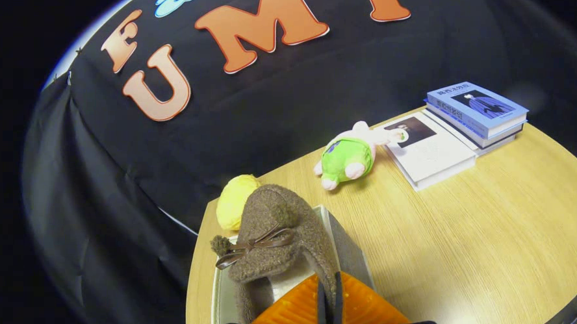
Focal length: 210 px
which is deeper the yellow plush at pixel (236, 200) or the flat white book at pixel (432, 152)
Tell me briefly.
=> The yellow plush is the more distant one.
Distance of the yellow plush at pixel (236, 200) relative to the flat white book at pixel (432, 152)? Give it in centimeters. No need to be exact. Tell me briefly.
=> Roughly 48 cm.
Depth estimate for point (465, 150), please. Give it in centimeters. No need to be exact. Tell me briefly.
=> I'd estimate 34 cm.
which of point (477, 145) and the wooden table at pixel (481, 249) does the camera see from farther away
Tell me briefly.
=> Farther: point (477, 145)
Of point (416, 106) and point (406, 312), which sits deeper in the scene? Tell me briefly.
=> Point (416, 106) lies farther out.
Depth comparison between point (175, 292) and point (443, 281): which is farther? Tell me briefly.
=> It's point (175, 292).
